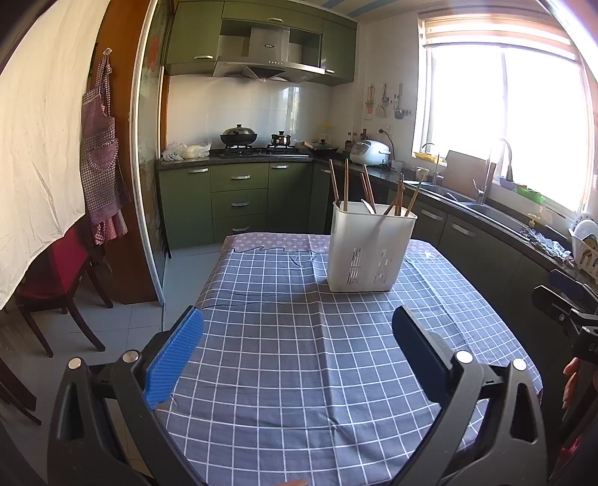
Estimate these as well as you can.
Question: Quick one: depth of the point at x=272, y=340 in millimeters? A rough figure will do.
Answer: 312 mm

Question: Which is farther away in this picture, the point at x=219, y=433 or the point at x=187, y=399?
Answer: the point at x=187, y=399

Question: Is the point at x=432, y=278 set back farther from the camera than the point at x=212, y=301?
Answer: yes

Question: Work out how far the point at x=129, y=244 is from the point at x=212, y=301. (Unit: millimeters) A rough figure will do.
Answer: 1058 mm

Question: the depth at the point at x=427, y=408 in millimeters? A rough figure will do.
Answer: 201 mm

Question: Is the point at x=129, y=244 less than 500 mm away from where the picture was taken?
Answer: no

Question: distance between the point at x=219, y=433 and the point at x=187, y=399 in millimeters? A rough figure will do.
Answer: 60 mm

